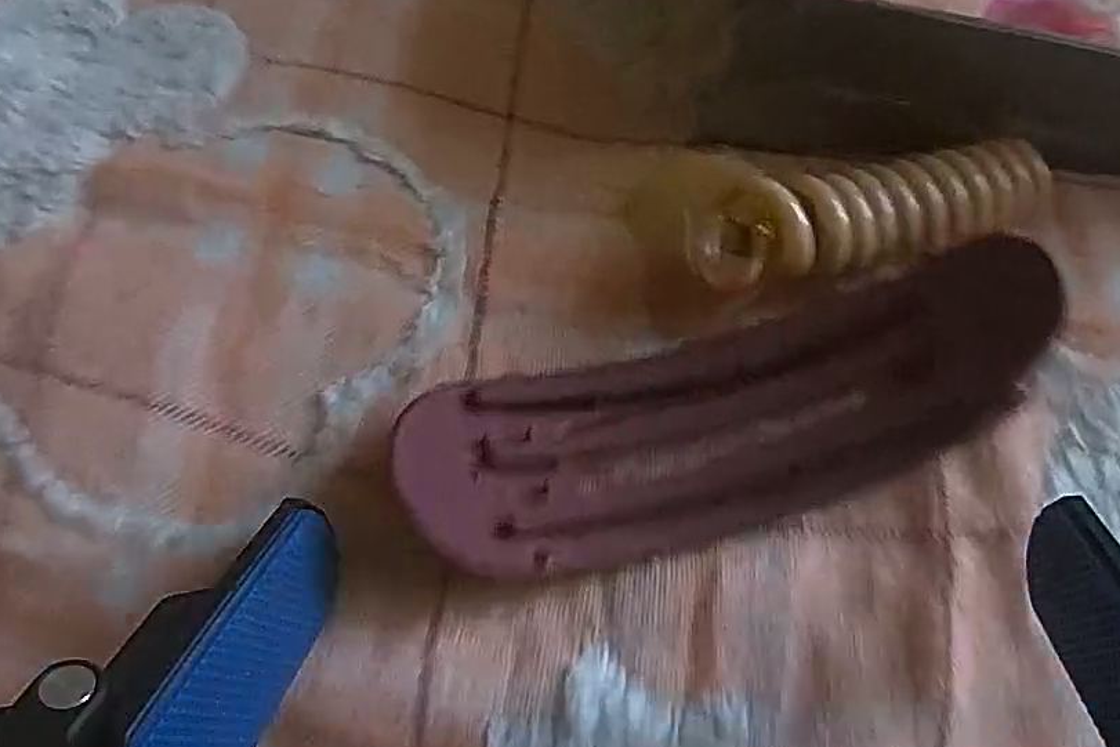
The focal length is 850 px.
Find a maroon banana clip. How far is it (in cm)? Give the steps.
Location: (605, 467)
Edges: (716, 337), (766, 524)
Apparent size = √((766 − 716)² + (524 − 337)²) = 194 px
Physical size ≈ 3.0 cm
Depth = focal length × physical size ÷ apparent size = 850 × 3.0 ÷ 194 = 13.1 cm
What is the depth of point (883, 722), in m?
0.110
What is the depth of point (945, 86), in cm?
14.9
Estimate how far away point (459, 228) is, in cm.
14.3
